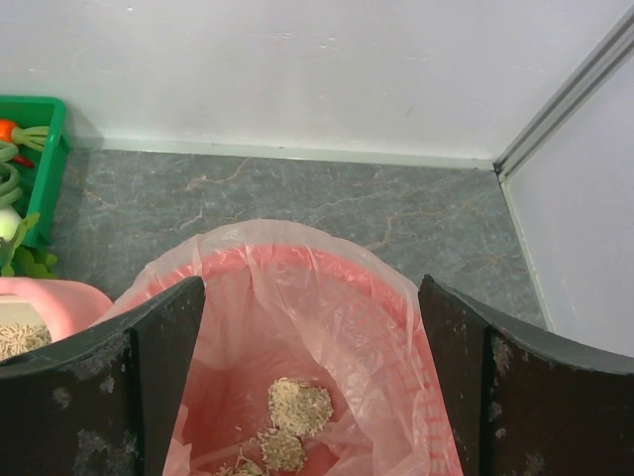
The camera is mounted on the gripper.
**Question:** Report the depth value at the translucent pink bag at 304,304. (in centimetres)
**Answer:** Seen from the camera, the translucent pink bag at 304,304 lies at a depth of 30.1 centimeters.

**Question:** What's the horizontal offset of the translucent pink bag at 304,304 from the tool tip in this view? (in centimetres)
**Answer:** The arm's lateral step to align the jaws with the translucent pink bag at 304,304 is 0.5 centimeters to the left.

